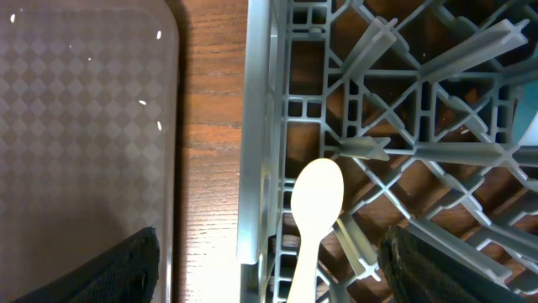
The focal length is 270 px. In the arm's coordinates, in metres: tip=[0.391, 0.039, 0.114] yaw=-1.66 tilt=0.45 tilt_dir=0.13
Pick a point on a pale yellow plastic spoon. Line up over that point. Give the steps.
Pale yellow plastic spoon: at (318, 188)
Spot straight below the gripper: (279, 208)
Error right in the image ≈ 0.024 m
Error up in the image ≈ 0.012 m
Image right, in the arm's axes = (cos(yaw), sin(yaw)) = (cos(-1.66), sin(-1.66)) = (-0.089, -0.996)
Image up, in the arm's axes = (-sin(yaw), cos(yaw)) = (0.996, -0.089)
Move = error right × image right + error up × image up = 0.024 × (-0.089, -0.996) + 0.012 × (0.996, -0.089) = (0.010, -0.025) m
Goal = tip + move = (0.391, 0.039) + (0.010, -0.025) = (0.401, 0.014) m
Distance to move = √(0.010² + (-0.025)²) = 0.027 m
Already lined up (within 0.02 m)? 0.027 ≥ 0.02, so no
